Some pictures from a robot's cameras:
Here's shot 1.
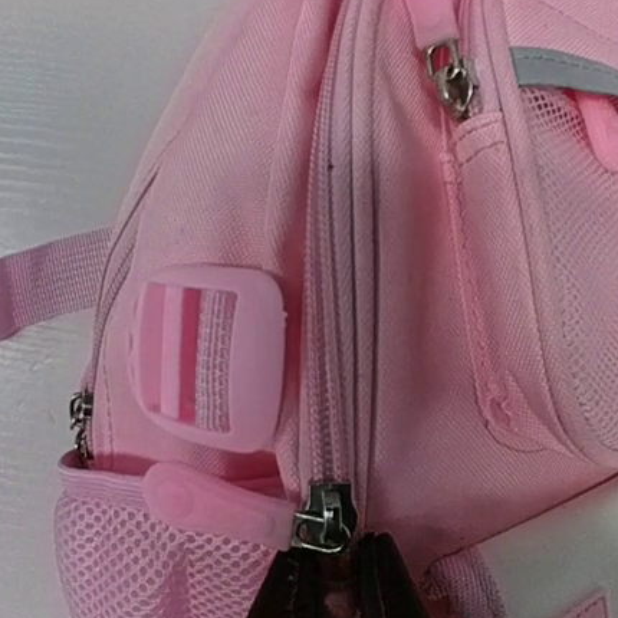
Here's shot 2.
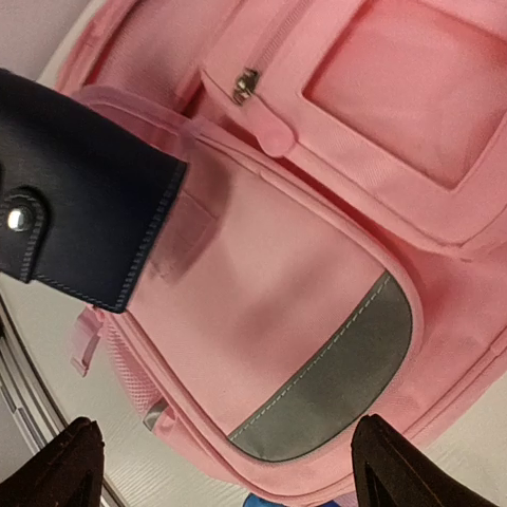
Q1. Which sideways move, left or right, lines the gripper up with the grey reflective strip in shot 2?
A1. right

